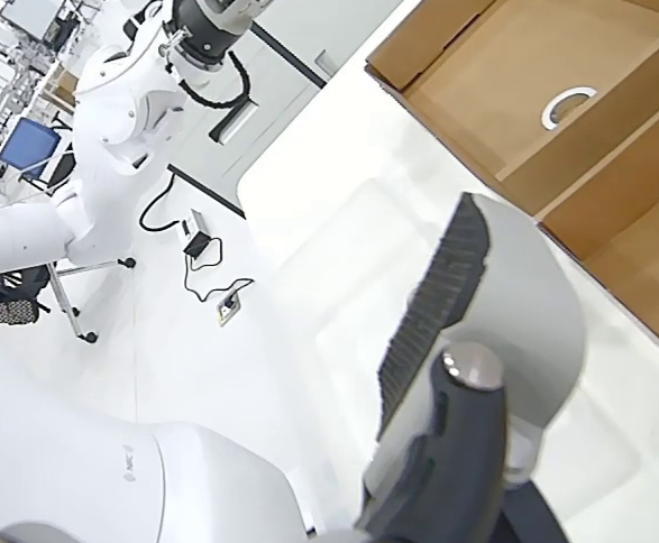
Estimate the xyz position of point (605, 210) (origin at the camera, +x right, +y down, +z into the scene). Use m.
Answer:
(0.202, -0.046, 0.453)

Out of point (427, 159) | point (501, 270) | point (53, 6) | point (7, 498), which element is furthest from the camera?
point (53, 6)

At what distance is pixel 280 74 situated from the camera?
108.2 cm

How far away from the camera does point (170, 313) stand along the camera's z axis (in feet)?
8.717

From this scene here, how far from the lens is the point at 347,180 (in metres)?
0.749

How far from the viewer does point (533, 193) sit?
50.1 centimetres

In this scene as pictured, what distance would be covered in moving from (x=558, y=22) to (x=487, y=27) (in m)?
0.094

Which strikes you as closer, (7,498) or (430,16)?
(7,498)

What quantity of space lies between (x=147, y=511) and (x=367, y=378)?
242 mm

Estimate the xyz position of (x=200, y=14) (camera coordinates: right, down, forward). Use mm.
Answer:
(-104, -205, 404)

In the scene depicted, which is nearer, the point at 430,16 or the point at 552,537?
the point at 552,537

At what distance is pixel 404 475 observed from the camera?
0.243ft

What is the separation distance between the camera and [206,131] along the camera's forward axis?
43.85 inches

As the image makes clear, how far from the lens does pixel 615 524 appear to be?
393mm

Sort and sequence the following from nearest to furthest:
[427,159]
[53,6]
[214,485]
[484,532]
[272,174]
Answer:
[484,532], [214,485], [427,159], [272,174], [53,6]

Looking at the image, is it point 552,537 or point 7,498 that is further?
point 7,498

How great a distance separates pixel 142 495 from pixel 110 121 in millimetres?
341

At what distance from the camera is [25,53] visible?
12.879 ft

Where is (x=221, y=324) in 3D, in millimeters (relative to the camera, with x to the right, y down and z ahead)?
(-472, 233, 2251)

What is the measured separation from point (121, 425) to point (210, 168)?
0.787 m

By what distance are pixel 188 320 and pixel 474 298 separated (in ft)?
8.225

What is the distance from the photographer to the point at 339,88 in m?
0.863

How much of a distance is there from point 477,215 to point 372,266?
0.537m
